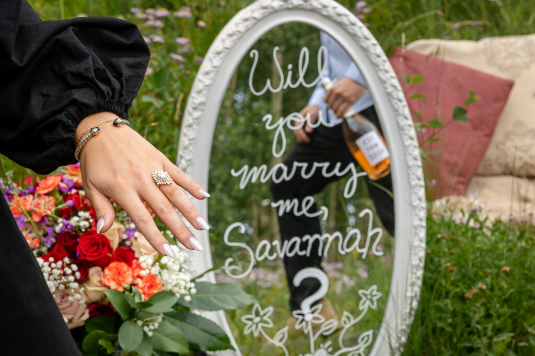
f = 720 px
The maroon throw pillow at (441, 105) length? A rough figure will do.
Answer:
roughly 1 ft
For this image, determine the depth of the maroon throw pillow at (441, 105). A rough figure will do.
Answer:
roughly 6 ft
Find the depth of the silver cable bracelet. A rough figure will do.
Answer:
roughly 3 ft
